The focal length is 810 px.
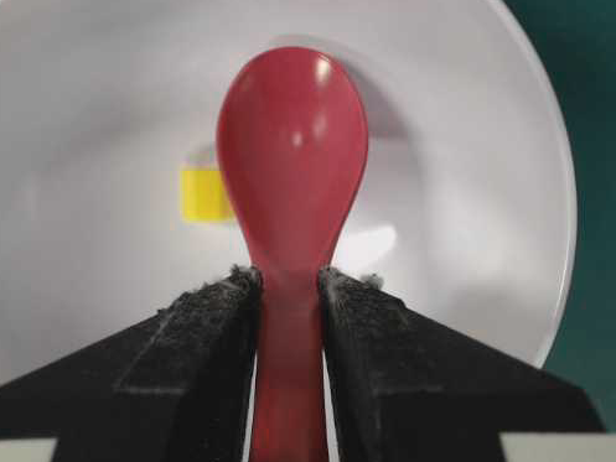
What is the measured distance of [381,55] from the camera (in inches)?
8.49

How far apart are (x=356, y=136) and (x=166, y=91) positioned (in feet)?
0.227

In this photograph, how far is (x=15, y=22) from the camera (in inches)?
7.72

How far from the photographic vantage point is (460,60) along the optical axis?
0.196 meters

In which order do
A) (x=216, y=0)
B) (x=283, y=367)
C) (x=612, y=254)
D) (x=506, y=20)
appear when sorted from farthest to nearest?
(x=612, y=254), (x=216, y=0), (x=506, y=20), (x=283, y=367)

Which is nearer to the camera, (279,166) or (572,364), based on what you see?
(279,166)

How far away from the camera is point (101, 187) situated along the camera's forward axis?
231 mm

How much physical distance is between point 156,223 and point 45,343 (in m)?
0.049

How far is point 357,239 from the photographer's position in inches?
9.32

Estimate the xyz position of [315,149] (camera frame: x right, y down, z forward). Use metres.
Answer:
(0.002, -0.019, 0.186)

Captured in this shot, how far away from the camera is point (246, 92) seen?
7.53 inches

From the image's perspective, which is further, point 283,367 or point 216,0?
point 216,0

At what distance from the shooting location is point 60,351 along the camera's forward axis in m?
0.214

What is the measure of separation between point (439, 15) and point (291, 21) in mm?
45

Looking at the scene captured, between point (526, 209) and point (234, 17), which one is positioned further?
point (234, 17)

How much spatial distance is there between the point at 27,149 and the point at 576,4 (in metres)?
0.164

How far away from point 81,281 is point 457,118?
0.112 m

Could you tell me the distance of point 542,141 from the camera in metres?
0.183

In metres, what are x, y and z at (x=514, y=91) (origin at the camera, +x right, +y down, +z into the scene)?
(0.047, -0.032, 0.185)

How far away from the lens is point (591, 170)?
0.802ft

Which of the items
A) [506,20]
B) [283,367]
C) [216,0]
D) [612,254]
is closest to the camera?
[283,367]

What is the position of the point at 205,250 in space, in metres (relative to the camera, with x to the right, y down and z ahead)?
(-0.031, 0.006, 0.242)

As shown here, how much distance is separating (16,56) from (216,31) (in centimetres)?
5.3
